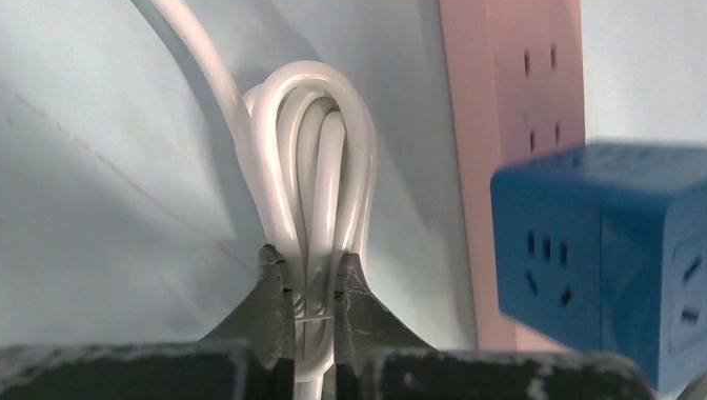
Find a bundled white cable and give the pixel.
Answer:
(312,154)

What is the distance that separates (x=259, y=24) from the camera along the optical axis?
0.144m

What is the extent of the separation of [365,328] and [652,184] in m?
0.089

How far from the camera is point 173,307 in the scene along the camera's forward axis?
0.144 meters

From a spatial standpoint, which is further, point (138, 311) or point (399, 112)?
point (399, 112)

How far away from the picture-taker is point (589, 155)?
0.162 metres

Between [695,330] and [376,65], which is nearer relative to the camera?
[695,330]

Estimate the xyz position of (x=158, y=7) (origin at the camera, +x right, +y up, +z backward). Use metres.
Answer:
(-0.056, 0.055, -0.126)

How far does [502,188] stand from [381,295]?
0.063m

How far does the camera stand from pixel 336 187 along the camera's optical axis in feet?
0.449

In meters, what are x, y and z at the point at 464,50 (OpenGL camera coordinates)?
(0.040, 0.054, -0.166)

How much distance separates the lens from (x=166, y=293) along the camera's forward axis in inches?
5.62

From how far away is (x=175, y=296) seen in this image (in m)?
0.144

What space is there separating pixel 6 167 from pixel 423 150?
0.138 meters

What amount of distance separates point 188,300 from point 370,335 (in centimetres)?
8.8

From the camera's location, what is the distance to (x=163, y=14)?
0.127 metres

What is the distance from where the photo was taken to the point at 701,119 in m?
0.261

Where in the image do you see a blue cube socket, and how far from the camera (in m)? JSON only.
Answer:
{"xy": [612, 250], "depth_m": 0.127}

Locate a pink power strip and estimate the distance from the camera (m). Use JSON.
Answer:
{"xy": [507, 59], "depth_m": 0.159}

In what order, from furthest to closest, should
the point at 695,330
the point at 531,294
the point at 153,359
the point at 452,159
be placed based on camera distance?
the point at 452,159
the point at 531,294
the point at 695,330
the point at 153,359
